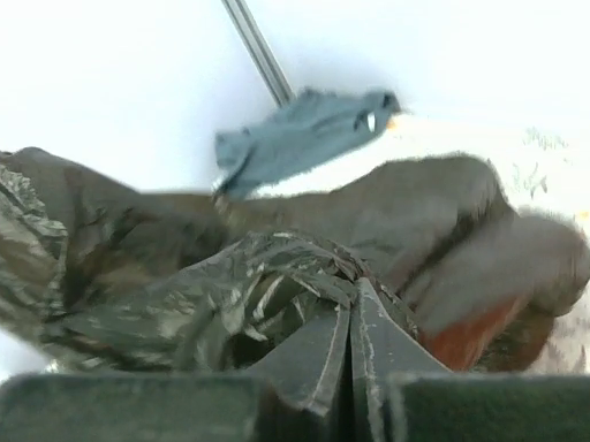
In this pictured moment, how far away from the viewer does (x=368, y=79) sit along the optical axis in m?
0.911

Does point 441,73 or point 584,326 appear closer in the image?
point 584,326

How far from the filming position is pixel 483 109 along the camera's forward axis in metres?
0.792

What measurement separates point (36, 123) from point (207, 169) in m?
0.317

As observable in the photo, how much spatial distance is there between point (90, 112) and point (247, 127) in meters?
0.321

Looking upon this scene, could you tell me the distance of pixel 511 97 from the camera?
740 mm

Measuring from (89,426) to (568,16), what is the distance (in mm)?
720

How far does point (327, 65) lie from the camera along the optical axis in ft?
3.109

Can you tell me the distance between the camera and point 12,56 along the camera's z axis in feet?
2.428

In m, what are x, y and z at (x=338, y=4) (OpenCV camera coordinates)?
(0.073, -0.357, 0.818)

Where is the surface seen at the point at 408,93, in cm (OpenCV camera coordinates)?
(20.4, -22.8, 87.6)

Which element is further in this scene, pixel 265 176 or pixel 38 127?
pixel 265 176

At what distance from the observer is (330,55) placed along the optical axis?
0.926 meters

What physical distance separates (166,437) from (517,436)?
2.2 cm

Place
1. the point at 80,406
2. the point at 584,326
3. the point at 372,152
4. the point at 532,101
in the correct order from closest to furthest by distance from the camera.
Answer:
the point at 80,406 → the point at 584,326 → the point at 532,101 → the point at 372,152

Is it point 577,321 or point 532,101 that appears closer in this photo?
point 577,321

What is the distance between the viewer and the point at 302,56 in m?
0.977

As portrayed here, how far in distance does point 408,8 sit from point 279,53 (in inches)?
13.39

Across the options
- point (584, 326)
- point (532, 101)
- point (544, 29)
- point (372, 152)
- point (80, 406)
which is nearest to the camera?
point (80, 406)

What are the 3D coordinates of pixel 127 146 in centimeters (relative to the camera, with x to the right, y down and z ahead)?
(-28.2, -12.7, 89.0)

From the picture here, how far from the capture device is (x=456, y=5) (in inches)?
26.84

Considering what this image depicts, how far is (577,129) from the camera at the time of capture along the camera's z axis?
0.690 metres

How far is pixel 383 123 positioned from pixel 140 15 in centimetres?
44.1
